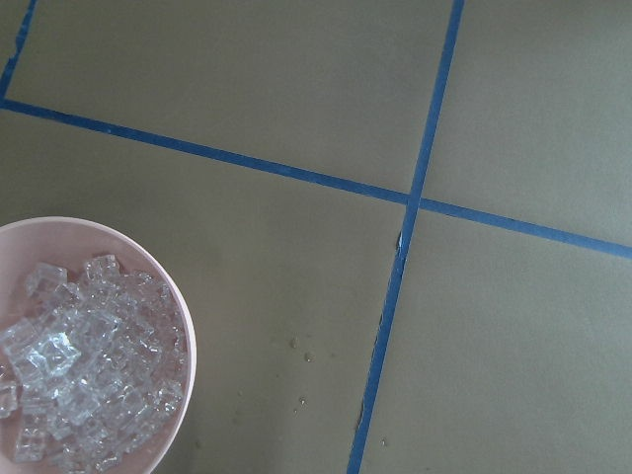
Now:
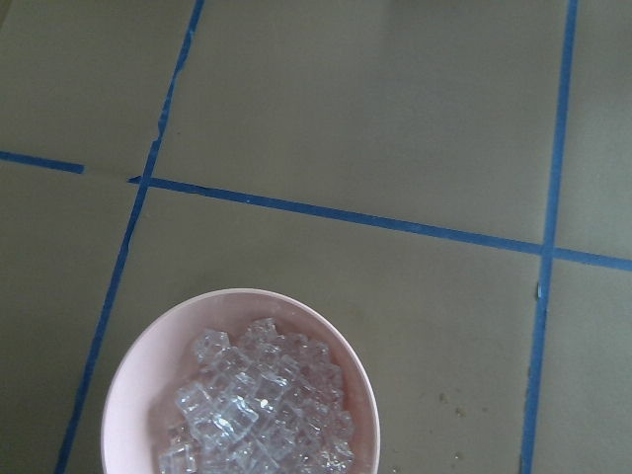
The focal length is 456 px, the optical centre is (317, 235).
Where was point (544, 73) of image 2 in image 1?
[432, 16]
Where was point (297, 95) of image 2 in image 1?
[171, 19]
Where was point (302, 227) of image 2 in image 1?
[164, 162]
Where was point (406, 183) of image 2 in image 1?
[278, 122]
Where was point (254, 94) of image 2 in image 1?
[124, 14]
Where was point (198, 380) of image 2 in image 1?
[32, 317]
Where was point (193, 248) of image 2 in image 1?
[44, 178]
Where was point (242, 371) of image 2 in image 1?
[75, 308]
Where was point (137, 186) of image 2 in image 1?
out of view
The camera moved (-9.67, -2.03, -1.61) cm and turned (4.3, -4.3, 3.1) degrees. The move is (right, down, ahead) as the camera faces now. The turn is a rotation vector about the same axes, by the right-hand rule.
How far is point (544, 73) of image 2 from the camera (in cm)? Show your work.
Match in image 1: (432, 16)
Lens distortion: small
Corrected for the turn = (432, 16) rotated by (-4.3, 4.3, -3.1) degrees = (454, 46)
Disparity in x = 454 - 544 = -90 px
Pixels from centre = 454 - 317 = 137 px
Depth = (focal length * move right - pixels from centre * move ahead) / disparity = (456 * (-9.67) - 137 * (-1.61)) / (-90) = (-4409.52 - (-220.57)) / (-90) = -4188.95 / (-90) = 46.5 cm
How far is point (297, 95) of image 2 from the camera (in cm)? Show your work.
Match in image 1: (171, 19)
Lens distortion: small
Corrected for the turn = (171, 19) rotated by (-4.3, 4.3, -3.1) degrees = (202, 70)
Disparity in x = 202 - 297 = -95 px
Pixels from centre = 202 - 317 = -115 px
Depth = (focal length * move right - pixels from centre * move ahead) / disparity = (456 * (-9.67) - (-115) * (-1.61)) / (-95) = (-4409.52 - 185.15) / (-95) = -4594.67 / (-95) = 48.4 cm
